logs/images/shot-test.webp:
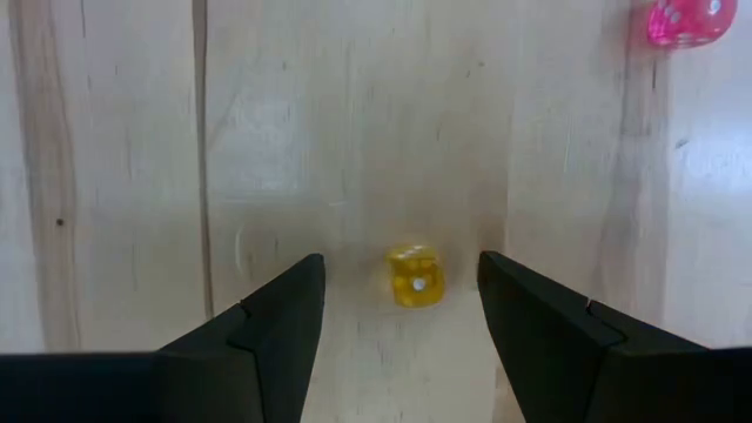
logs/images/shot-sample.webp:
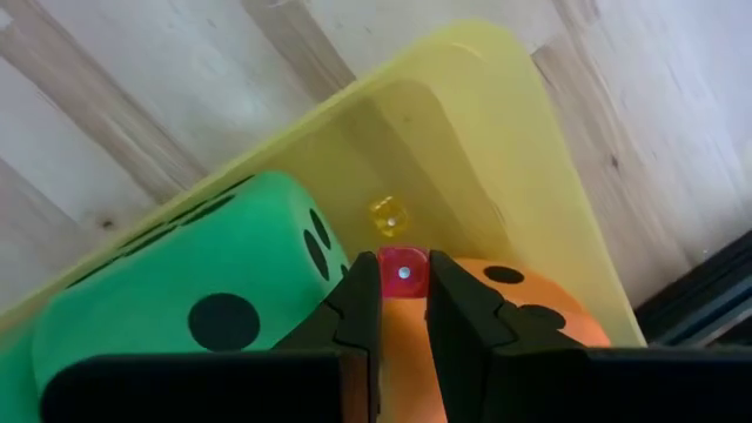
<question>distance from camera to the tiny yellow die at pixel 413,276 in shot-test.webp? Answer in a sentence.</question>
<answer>The tiny yellow die at pixel 413,276 in shot-test.webp has a depth from the camera of 11.0 cm.</answer>
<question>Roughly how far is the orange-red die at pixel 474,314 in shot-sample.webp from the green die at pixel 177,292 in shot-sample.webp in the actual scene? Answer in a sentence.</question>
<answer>The distance separating the orange-red die at pixel 474,314 in shot-sample.webp and the green die at pixel 177,292 in shot-sample.webp is roughly 7.5 cm.</answer>
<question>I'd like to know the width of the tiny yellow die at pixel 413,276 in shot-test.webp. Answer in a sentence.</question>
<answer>Measured across, the tiny yellow die at pixel 413,276 in shot-test.webp comes to 1.6 cm.</answer>
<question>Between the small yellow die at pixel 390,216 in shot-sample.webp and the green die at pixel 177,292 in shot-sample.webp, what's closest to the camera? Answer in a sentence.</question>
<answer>When the small yellow die at pixel 390,216 in shot-sample.webp and the green die at pixel 177,292 in shot-sample.webp are compared by distance to the camera, the closer is the green die.</answer>
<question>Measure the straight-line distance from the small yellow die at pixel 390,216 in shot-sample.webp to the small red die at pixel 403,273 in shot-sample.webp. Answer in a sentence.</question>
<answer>The Euclidean distance from the small yellow die at pixel 390,216 in shot-sample.webp to the small red die at pixel 403,273 in shot-sample.webp measures 7.5 cm.</answer>
